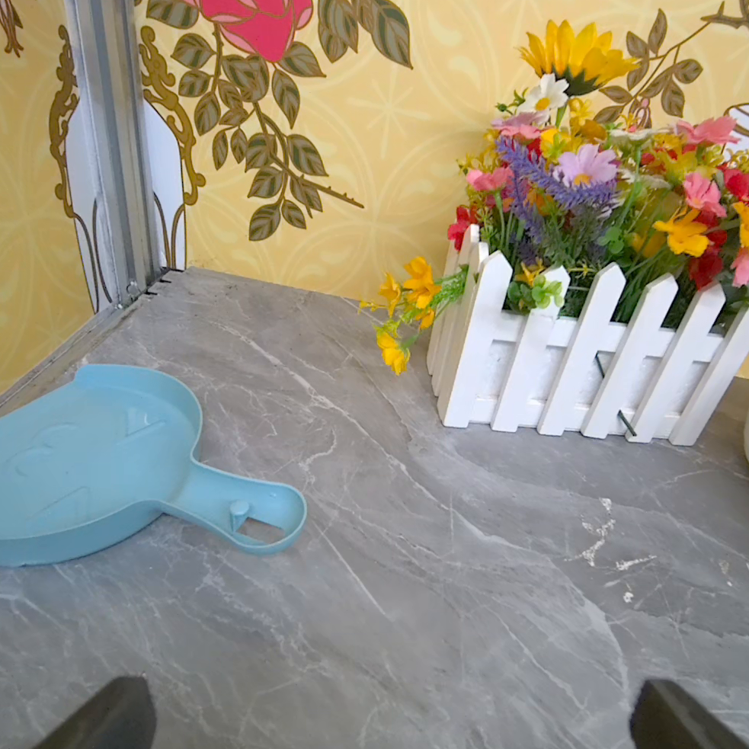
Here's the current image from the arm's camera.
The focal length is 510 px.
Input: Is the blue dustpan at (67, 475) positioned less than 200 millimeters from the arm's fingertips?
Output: No.
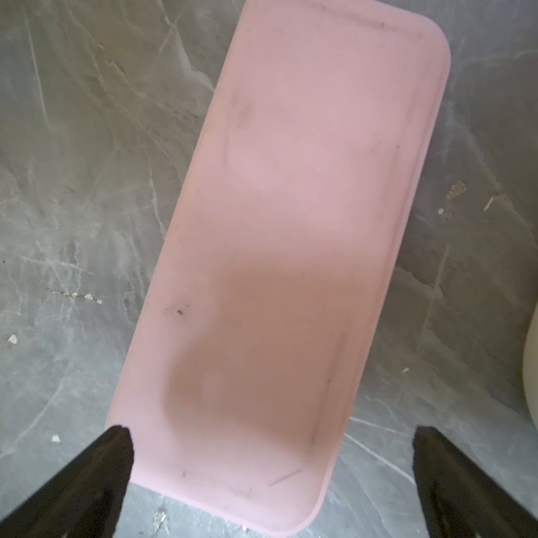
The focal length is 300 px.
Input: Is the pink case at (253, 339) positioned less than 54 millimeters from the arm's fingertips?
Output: Yes.
